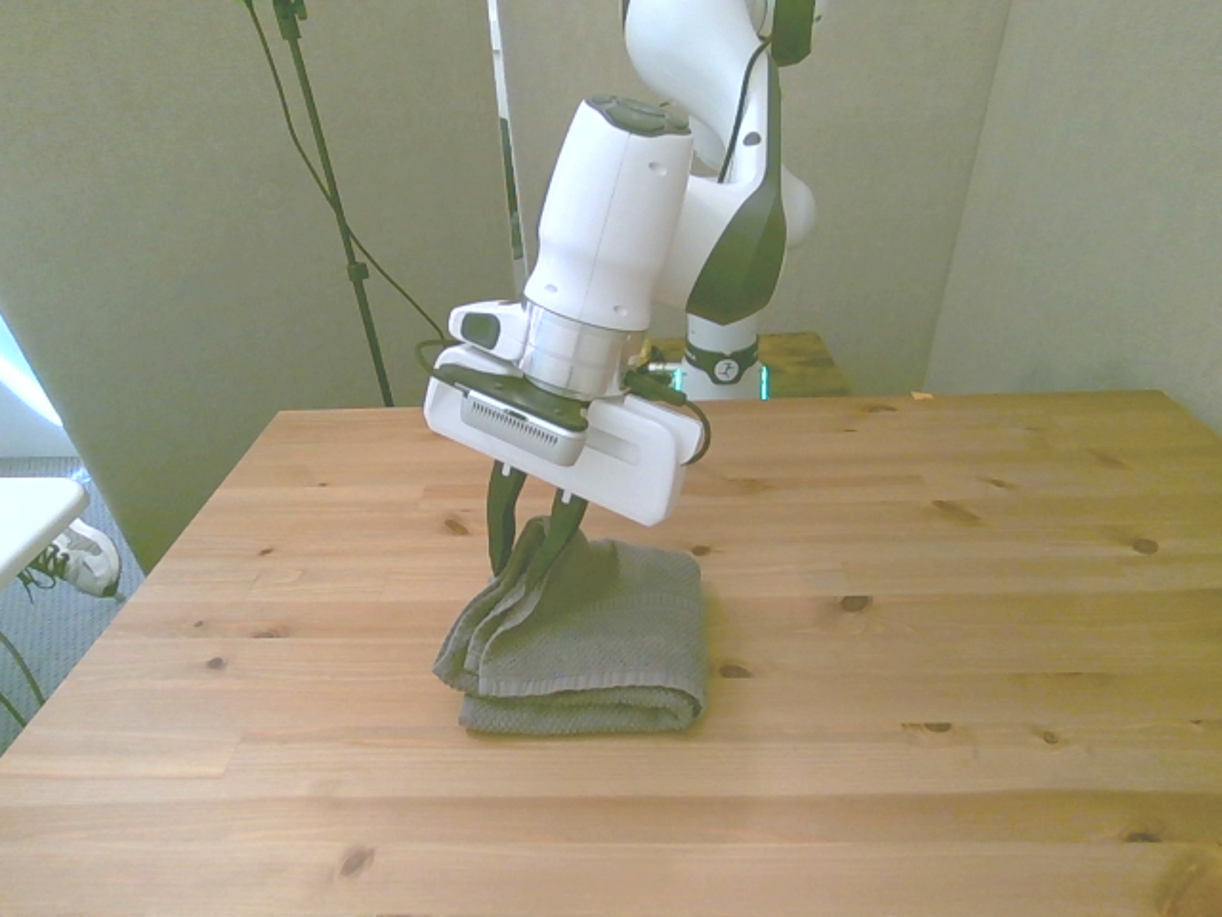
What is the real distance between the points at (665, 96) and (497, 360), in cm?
32.2
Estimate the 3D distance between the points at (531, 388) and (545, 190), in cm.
14.0
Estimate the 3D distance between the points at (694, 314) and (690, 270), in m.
0.042
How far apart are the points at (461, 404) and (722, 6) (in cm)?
39.0
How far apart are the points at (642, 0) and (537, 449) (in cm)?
39.6
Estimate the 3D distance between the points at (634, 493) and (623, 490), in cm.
0.9
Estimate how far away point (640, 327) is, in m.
0.494
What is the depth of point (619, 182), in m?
0.436
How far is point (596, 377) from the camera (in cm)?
48.8
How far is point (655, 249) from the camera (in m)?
0.463
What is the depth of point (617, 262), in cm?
45.5
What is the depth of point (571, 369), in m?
0.481
